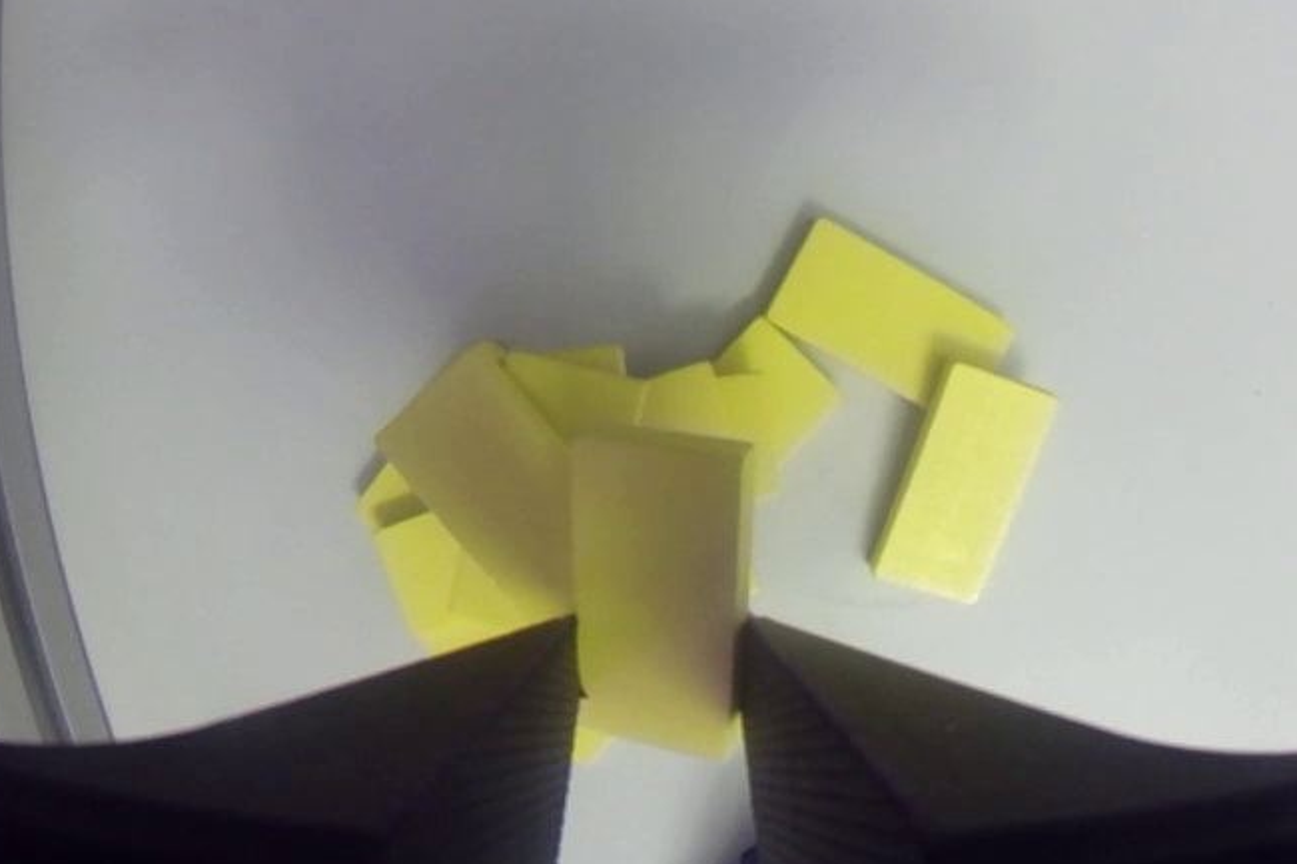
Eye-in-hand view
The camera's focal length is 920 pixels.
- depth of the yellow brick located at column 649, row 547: 12.3 cm
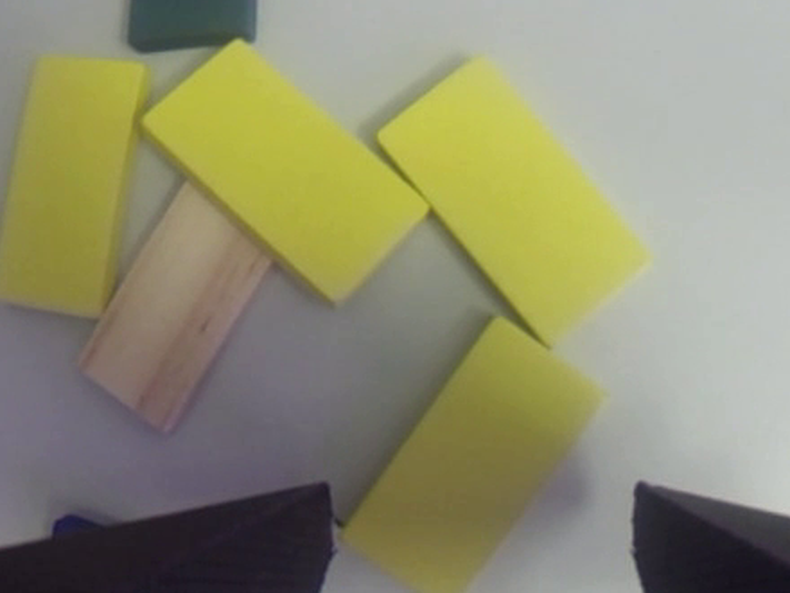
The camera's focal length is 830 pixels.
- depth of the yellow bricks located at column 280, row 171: 11.8 cm
